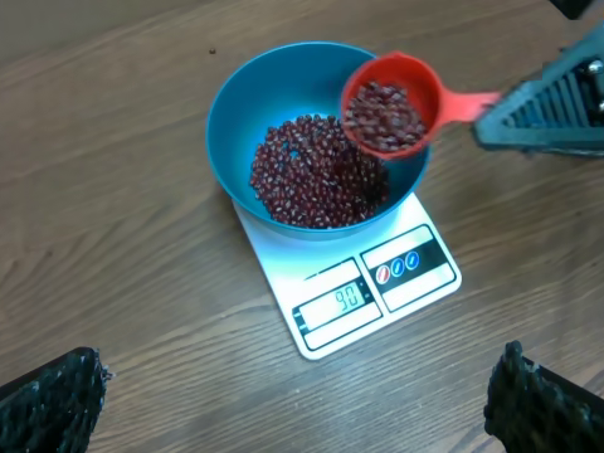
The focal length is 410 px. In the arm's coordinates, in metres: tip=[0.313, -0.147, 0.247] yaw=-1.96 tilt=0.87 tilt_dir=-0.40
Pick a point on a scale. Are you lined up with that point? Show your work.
Scale: at (403, 272)
Spot straight below the gripper: (298, 398)
Error right in the picture ≈ 0.088 m
Error up in the picture ≈ 0.099 m
Picture right, in the arm's axes = (cos(yaw), sin(yaw)) = (cos(-1.96), sin(-1.96)) = (-0.379, -0.925)
Picture up, in the arm's axes = (-sin(yaw), cos(yaw)) = (0.925, -0.379)
Move = error right · picture right + error up · picture up = 0.088 · (-0.379, -0.925) + 0.099 · (0.925, -0.379) = (0.058, -0.119) m
Goal = tip + move = (0.313, -0.147) + (0.058, -0.119) = (0.371, -0.266) m
Length of the move = √(0.058² + (-0.119)²) = 0.132 m
Lined up (within 0.02 m)? 0.132 ≥ 0.02, so no
